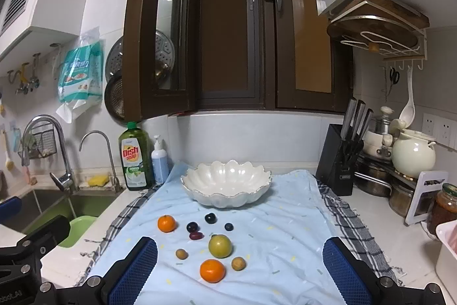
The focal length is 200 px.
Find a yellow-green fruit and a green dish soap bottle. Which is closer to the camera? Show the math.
Yellow-green fruit: at (219, 245), depth ≈ 38.5 cm
Green dish soap bottle: at (134, 144), depth ≈ 62.8 cm
Compare the depths: 38.5 < 62.8
Closer to the camera: yellow-green fruit
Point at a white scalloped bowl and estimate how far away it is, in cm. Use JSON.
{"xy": [217, 184], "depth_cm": 71.9}
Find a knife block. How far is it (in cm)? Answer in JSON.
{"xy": [338, 175], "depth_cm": 62.3}
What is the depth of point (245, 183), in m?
0.710
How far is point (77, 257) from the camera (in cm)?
33.6
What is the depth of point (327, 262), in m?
0.102
